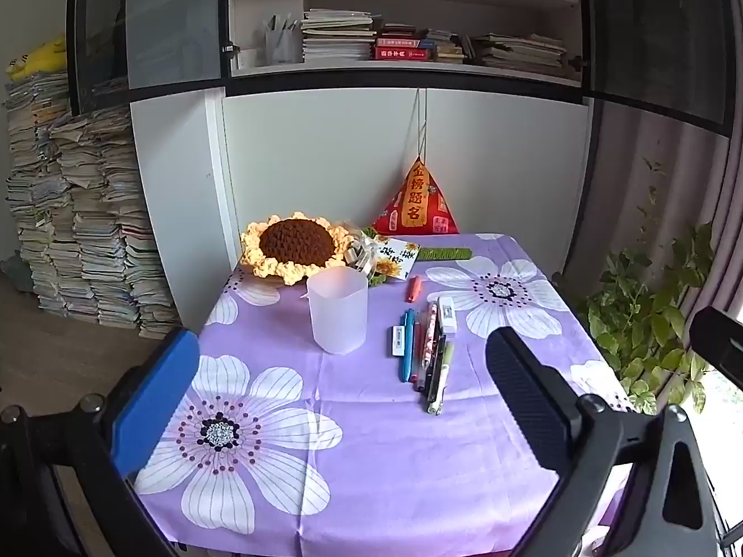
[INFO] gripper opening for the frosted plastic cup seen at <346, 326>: 2.8 inches.
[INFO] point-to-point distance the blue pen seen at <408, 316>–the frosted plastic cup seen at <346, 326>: 4.5 inches.
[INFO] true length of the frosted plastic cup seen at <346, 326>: 4.6 inches.
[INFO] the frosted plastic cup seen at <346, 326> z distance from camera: 16.5 inches.
